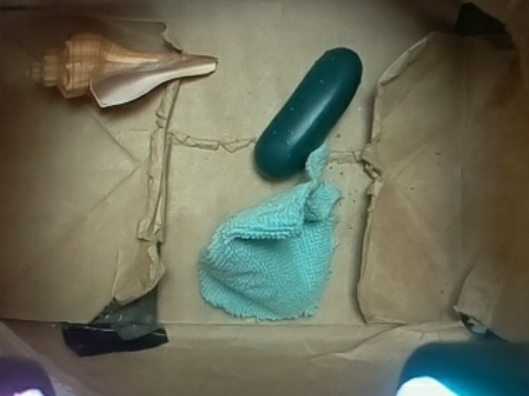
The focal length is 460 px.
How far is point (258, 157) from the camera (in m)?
0.217
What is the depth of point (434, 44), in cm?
21.5
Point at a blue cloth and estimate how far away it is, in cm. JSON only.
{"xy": [265, 261], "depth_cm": 19.5}
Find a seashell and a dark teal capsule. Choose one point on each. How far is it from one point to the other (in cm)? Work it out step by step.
Seashell: at (93, 62), depth ≈ 19.5 cm
Dark teal capsule: at (321, 100), depth ≈ 20.9 cm
Offset across the image ≈ 10.2 cm
Depth offset = 20.9 − 19.5 = 1.4 cm
Distance = √(offset across the image² + depth offset²) = √(10.2² + 1.4²) = 10.3 cm
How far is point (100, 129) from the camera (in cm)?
22.2
